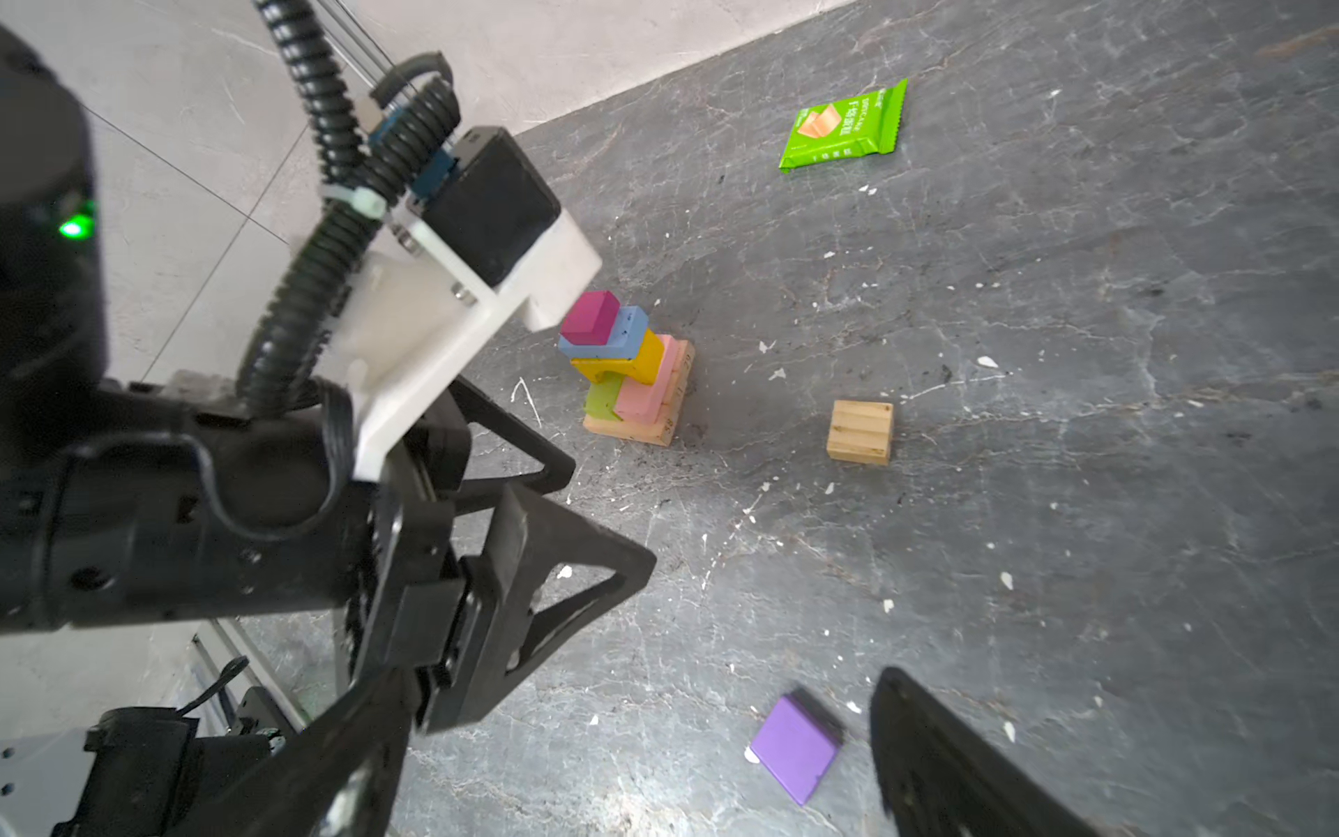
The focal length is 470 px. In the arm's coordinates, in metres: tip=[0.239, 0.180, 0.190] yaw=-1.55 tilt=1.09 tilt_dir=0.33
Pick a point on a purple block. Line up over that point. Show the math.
Purple block: at (792, 748)
Going straight down, the gripper lands at: (824, 702)
Gap right in the image ≈ -0.014 m
Gap up in the image ≈ -0.017 m
Image right, in the arm's axes = (cos(yaw), sin(yaw)) = (cos(-1.55), sin(-1.55)) = (0.021, -1.000)
Image up, in the arm's axes = (-sin(yaw), cos(yaw)) = (1.000, 0.021)
Move = gap right · image right + gap up · image up = -0.014 · (0.021, -1.000) + (-0.017) · (1.000, 0.021) = (-0.017, 0.014) m
New position = tip + move = (0.239, 0.180) + (-0.017, 0.014) = (0.222, 0.194) m
Distance to move = √((-0.017)² + 0.014²) = 0.022 m
Lined up to begin with (within 0.02 m)? 0.022 ≥ 0.02, so no
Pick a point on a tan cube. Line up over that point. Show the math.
Tan cube: at (862, 420)
Going straight down, the gripper lands at: (824, 702)
Gap right in the image ≈ 0.050 m
Gap up in the image ≈ 0.125 m
Image right, in the arm's axes = (cos(yaw), sin(yaw)) = (cos(-1.55), sin(-1.55)) = (0.021, -1.000)
Image up, in the arm's axes = (-sin(yaw), cos(yaw)) = (1.000, 0.021)
Move = gap right · image right + gap up · image up = 0.050 · (0.021, -1.000) + 0.125 · (1.000, 0.021) = (0.126, -0.047) m
New position = tip + move = (0.239, 0.180) + (0.126, -0.047) = (0.365, 0.133) m
Distance to move = √(0.126² + (-0.047)²) = 0.134 m
Lined up to begin with (within 0.02 m)? 0.134 ≥ 0.02, so no
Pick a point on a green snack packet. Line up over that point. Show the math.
Green snack packet: at (844, 129)
Going straight down, the gripper lands at: (824, 702)
Gap right in the image ≈ 0.089 m
Gap up in the image ≈ 0.341 m
Image right, in the arm's axes = (cos(yaw), sin(yaw)) = (cos(-1.55), sin(-1.55)) = (0.021, -1.000)
Image up, in the arm's axes = (-sin(yaw), cos(yaw)) = (1.000, 0.021)
Move = gap right · image right + gap up · image up = 0.089 · (0.021, -1.000) + 0.341 · (1.000, 0.021) = (0.343, -0.082) m
New position = tip + move = (0.239, 0.180) + (0.343, -0.082) = (0.582, 0.098) m
Distance to move = √(0.343² + (-0.082)²) = 0.353 m
Lined up to begin with (within 0.02 m)? 0.353 ≥ 0.02, so no
